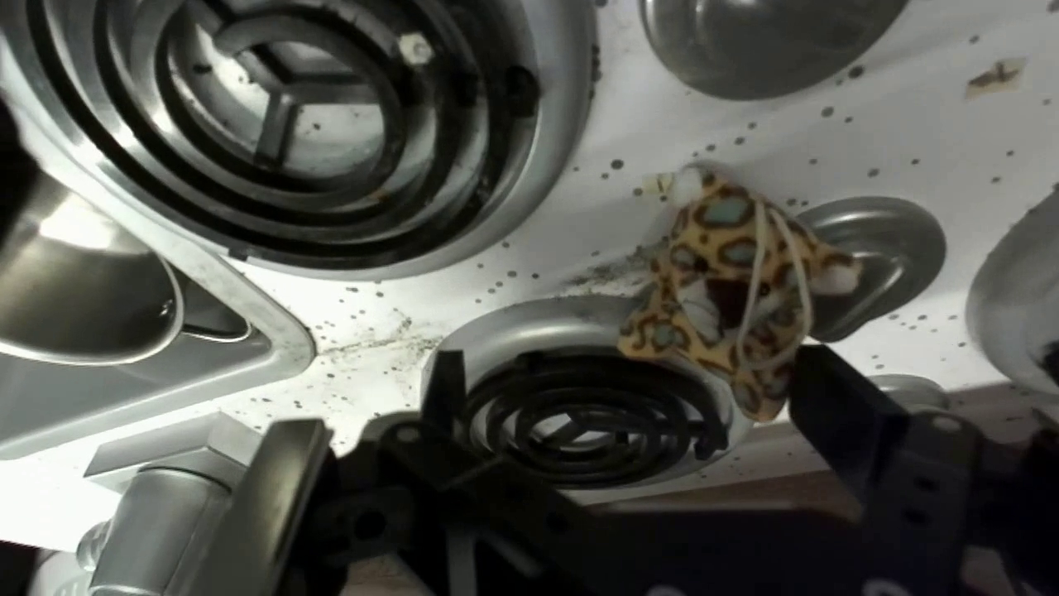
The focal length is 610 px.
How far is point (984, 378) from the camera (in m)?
0.216
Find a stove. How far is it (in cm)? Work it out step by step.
Location: (343, 133)
Edge pixels: (65, 139), (576, 139)
Span in pixels = 576 - 65 = 511 px
Real span ≈ 12.2 cm
Depth = focal length * real span / span in pixels = 610 * 12.2 / 511 = 14.6 cm
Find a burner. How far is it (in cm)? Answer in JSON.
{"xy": [597, 419], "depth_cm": 19.7}
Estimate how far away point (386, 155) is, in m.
0.139
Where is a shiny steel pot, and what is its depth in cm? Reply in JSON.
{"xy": [89, 288], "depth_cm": 20.1}
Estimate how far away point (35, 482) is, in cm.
35.0
